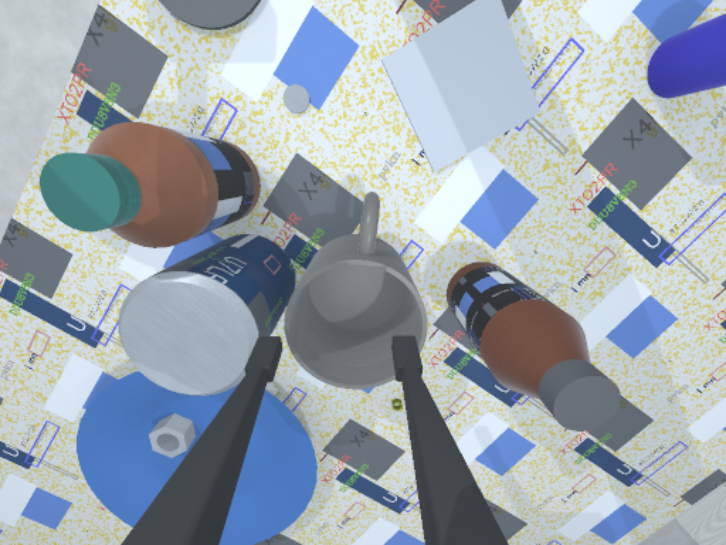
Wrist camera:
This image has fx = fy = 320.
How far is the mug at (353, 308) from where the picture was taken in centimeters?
Around 27.8 centimeters
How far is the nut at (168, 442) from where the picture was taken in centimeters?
Around 30.9 centimeters
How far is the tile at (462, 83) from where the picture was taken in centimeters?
Around 22.8 centimeters
